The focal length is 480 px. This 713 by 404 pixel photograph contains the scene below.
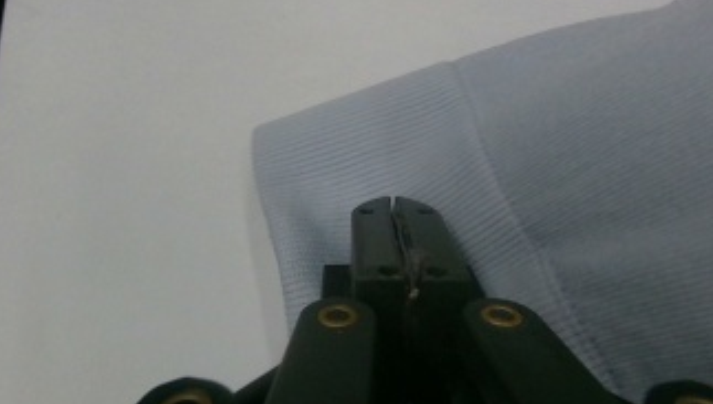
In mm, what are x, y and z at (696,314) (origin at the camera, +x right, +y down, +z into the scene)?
(63, 21, 89)

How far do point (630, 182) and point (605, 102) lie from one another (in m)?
0.024

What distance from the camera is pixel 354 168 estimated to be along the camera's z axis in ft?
0.403

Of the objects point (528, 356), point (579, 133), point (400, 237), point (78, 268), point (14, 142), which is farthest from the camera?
point (14, 142)

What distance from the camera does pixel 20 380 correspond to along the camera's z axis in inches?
4.71

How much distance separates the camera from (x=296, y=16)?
169 mm

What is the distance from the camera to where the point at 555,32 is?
147 millimetres

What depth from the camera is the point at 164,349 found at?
11.9 centimetres

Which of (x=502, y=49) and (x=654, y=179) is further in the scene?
(x=502, y=49)

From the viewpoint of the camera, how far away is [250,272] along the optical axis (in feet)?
0.416

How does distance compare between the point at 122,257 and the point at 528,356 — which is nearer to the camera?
the point at 528,356

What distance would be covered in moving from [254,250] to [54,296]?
0.058m

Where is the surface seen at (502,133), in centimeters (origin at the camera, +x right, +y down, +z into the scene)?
(3.5, -1.7, 11.8)

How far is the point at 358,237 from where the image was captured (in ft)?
0.298

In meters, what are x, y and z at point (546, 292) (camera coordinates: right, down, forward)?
(0.038, 0.018, 0.096)

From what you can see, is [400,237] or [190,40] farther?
[190,40]

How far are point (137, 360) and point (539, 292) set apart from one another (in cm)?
9.7

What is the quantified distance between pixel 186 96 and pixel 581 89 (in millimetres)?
119

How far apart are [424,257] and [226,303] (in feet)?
0.206

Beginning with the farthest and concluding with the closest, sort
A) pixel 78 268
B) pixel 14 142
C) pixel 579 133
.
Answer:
pixel 14 142, pixel 78 268, pixel 579 133

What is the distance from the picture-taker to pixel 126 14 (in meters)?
0.181

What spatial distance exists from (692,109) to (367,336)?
9.3 cm

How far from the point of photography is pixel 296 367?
2.41 inches
